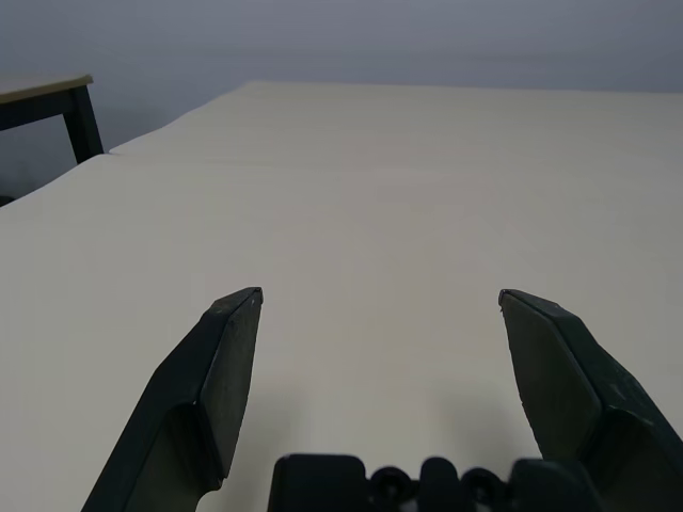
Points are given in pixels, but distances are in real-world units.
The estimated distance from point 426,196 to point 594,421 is 29.5 cm.
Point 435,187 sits 37.6 cm from the camera.
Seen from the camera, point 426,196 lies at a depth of 35.6 cm.
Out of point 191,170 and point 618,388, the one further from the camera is point 191,170.
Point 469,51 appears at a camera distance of 99.9 cm.
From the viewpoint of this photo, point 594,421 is 7.4 cm away.
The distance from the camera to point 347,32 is 107.5 cm.
